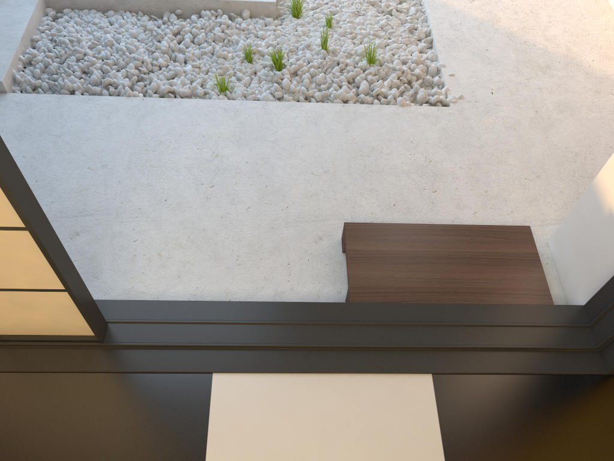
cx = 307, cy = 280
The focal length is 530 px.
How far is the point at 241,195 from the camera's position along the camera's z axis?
6.98 ft

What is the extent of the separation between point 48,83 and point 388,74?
1.60 meters

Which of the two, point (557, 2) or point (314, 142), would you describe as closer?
point (314, 142)

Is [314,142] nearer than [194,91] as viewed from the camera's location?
Yes

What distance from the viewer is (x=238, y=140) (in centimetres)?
229

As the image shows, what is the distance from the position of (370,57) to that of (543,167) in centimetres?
97

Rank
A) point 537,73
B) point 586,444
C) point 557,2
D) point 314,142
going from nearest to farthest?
point 586,444, point 314,142, point 537,73, point 557,2

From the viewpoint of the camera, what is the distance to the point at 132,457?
1439 mm

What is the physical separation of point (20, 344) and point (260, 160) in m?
1.16

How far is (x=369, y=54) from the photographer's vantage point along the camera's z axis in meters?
2.61

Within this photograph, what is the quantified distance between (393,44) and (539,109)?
2.69ft

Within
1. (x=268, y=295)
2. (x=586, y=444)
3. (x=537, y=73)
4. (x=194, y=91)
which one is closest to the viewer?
(x=586, y=444)

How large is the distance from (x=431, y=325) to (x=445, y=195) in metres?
0.72

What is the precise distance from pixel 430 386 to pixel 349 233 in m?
0.63

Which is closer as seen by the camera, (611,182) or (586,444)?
(586,444)

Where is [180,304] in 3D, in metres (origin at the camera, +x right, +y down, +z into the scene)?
(-0.40, 0.08, 1.69)

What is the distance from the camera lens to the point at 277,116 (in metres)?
2.39

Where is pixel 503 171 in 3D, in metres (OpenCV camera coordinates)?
(0.84, -0.47, 2.28)

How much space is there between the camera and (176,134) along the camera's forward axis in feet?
7.52

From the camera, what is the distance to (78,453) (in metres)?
1.44

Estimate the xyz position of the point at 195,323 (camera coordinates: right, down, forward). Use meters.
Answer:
(-0.35, 0.13, 1.65)

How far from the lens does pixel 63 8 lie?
2774mm

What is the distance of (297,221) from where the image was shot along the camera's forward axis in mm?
2073
